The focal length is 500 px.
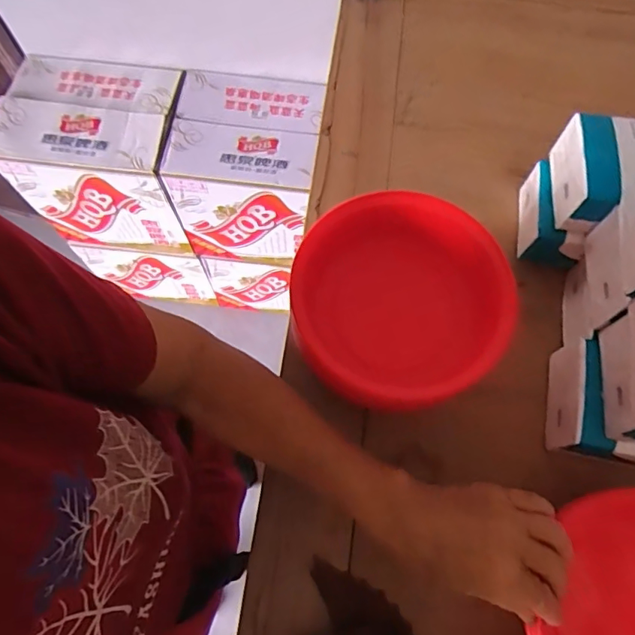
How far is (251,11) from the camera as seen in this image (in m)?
0.87

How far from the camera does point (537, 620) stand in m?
0.34

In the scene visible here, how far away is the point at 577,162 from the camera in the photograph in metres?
0.43

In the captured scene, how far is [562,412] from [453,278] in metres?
0.14

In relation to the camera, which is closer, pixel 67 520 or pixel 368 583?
pixel 67 520

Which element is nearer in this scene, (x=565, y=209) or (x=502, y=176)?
(x=565, y=209)

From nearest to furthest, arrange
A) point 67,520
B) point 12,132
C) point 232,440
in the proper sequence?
1. point 67,520
2. point 232,440
3. point 12,132

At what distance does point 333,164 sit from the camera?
54.5 cm

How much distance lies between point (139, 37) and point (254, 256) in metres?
0.49

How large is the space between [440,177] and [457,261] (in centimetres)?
16.3

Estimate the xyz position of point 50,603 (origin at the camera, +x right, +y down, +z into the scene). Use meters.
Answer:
(-0.135, 0.145, 0.255)

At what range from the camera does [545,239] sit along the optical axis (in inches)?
18.07

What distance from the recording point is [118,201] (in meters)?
0.94

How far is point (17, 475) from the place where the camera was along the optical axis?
0.24 m

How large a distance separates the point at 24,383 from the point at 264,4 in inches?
31.91

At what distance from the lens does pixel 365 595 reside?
1.303ft

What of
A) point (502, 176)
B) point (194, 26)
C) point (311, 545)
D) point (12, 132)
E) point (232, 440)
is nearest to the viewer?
point (232, 440)

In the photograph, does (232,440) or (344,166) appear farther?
(344,166)

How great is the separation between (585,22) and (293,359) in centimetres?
58.7

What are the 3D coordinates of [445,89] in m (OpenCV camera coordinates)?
(0.146, -0.260, 0.574)

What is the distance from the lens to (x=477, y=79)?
0.57 metres

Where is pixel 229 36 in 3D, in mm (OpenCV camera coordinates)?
(-167, -534, 955)

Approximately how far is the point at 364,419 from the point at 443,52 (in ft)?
1.39
